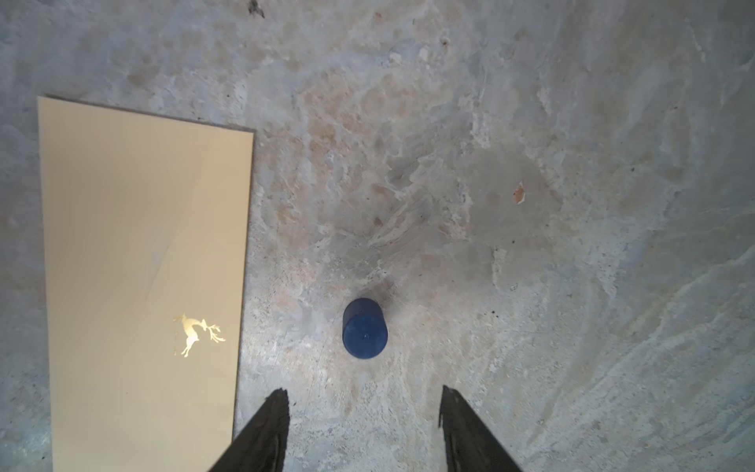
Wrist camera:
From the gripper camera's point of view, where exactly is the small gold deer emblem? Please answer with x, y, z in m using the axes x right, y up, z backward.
-0.106, -0.037, -0.159
